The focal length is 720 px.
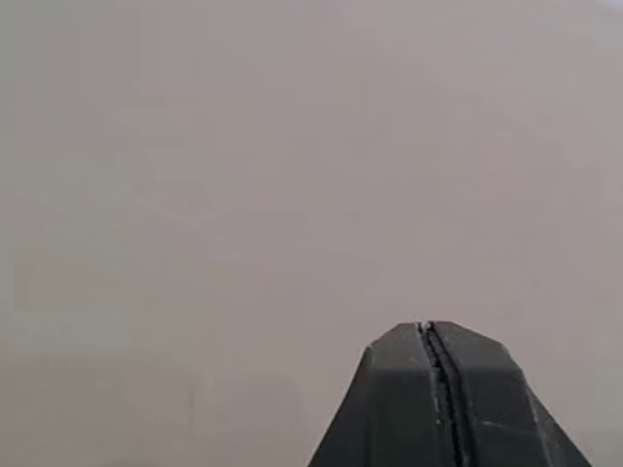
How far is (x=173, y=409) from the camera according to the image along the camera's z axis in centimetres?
16.1

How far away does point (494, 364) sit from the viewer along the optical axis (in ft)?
0.247

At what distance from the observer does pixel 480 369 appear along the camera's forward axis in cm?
7.4

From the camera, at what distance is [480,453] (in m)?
0.063

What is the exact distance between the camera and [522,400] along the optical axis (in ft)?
0.230

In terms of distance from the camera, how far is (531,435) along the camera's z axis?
0.215 feet

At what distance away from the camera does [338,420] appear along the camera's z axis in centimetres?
7.4

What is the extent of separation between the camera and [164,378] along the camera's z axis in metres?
0.169

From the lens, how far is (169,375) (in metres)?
0.171

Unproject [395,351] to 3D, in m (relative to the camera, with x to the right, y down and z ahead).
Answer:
(0.010, 0.014, 0.083)
